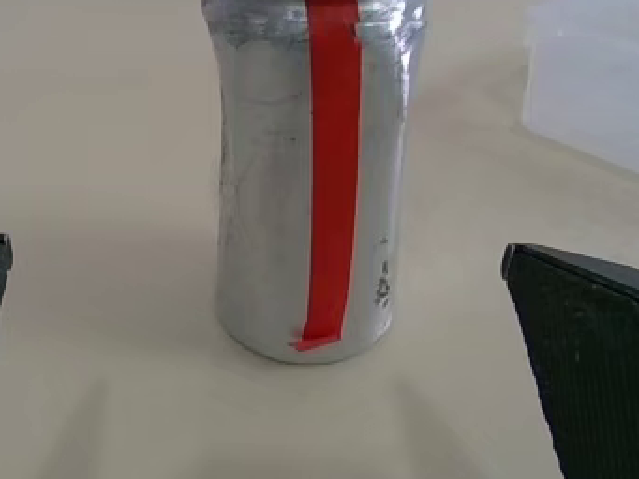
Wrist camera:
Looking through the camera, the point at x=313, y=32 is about 144 millimetres away.
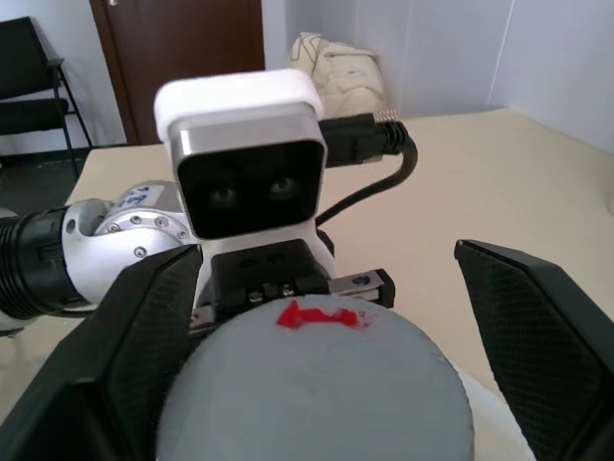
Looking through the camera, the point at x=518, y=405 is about 77 millimetres away.
